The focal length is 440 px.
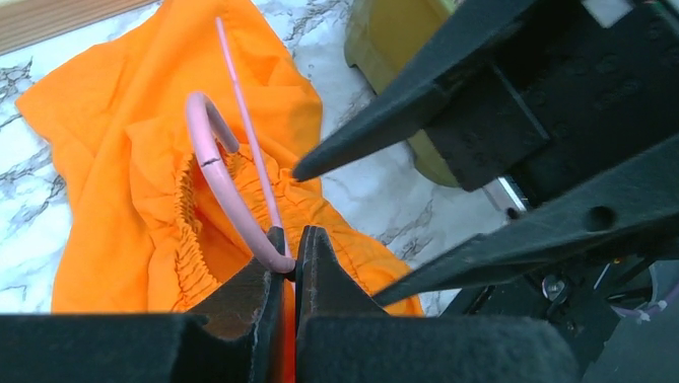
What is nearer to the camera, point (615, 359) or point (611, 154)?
point (611, 154)

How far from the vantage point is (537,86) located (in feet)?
0.541

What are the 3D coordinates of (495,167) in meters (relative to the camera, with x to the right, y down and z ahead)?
(0.066, -0.010, 0.188)

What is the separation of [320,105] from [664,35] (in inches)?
12.25

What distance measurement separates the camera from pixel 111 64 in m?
0.382

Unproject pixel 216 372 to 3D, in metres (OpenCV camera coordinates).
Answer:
(-0.012, 0.018, 0.044)

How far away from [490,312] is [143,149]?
353 mm

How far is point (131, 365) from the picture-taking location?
0.031 metres

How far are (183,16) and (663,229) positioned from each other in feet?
1.517

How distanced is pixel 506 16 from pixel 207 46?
0.330 m

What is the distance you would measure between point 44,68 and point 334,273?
1.310ft

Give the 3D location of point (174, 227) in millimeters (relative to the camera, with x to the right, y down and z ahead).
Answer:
(-121, 26, 315)

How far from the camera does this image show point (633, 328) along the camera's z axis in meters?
0.488

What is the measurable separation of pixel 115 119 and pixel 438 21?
0.274m

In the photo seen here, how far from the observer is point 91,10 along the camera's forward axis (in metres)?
0.388

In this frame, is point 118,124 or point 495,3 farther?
point 118,124

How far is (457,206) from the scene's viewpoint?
18.50 inches

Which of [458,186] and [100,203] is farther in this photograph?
[458,186]

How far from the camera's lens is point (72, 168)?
340 mm

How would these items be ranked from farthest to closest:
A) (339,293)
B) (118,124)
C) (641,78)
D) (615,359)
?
(615,359)
(118,124)
(641,78)
(339,293)

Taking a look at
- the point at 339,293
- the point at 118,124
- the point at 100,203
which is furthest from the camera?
the point at 118,124

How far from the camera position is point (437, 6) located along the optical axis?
1.067 ft

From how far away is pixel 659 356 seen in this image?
0.489 meters
